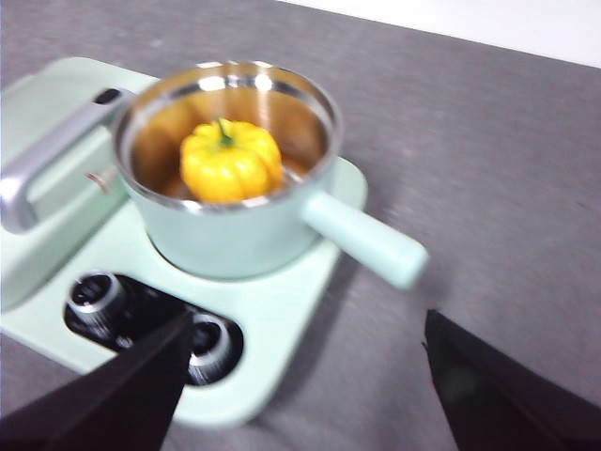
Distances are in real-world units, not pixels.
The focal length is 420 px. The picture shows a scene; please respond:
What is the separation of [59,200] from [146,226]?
6.8 centimetres

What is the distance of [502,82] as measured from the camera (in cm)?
58.3

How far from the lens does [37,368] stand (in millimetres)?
327

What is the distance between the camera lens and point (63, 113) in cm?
38.7

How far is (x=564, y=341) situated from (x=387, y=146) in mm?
268

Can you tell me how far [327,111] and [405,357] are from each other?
0.663 ft

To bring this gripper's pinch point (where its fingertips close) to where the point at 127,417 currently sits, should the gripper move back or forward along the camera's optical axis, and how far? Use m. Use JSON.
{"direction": "back", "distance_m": 0.037}

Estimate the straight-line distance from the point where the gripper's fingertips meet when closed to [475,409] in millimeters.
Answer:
48

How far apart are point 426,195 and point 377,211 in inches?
2.34

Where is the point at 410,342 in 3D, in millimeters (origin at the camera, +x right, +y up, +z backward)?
(84, -97, -347)

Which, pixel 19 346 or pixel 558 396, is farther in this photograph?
pixel 19 346

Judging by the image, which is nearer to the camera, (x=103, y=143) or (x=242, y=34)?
(x=103, y=143)

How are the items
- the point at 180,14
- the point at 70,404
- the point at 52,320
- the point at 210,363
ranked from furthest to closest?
the point at 180,14, the point at 52,320, the point at 210,363, the point at 70,404

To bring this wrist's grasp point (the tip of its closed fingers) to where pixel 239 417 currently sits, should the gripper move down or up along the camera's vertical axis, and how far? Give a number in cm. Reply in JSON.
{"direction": "down", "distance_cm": 8.9}

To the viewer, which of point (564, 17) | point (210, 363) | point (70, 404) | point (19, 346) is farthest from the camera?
point (564, 17)

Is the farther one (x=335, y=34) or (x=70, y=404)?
(x=335, y=34)

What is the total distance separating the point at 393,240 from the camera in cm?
25.9

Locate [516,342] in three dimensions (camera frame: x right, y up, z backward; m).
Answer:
(0.170, -0.097, -0.349)

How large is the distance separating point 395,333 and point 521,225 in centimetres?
18.3

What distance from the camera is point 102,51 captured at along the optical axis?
0.619 m

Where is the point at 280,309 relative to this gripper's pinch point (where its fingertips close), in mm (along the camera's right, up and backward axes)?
(-21, -32, -179)

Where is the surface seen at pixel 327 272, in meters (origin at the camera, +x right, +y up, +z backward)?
(0.015, -0.038, -0.324)

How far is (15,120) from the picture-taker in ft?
1.251

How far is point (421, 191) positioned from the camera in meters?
0.453

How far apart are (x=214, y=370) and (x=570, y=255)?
13.48 inches

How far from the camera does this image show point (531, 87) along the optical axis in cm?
57.6

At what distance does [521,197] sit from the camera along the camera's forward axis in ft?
1.473
